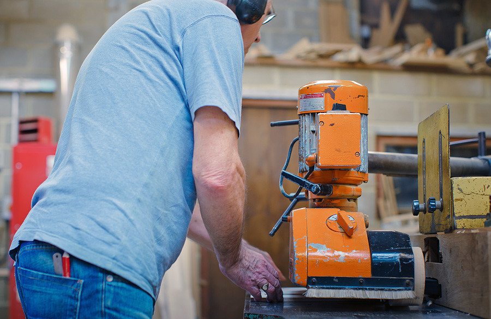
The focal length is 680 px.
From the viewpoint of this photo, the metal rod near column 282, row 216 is 1.36 m away.
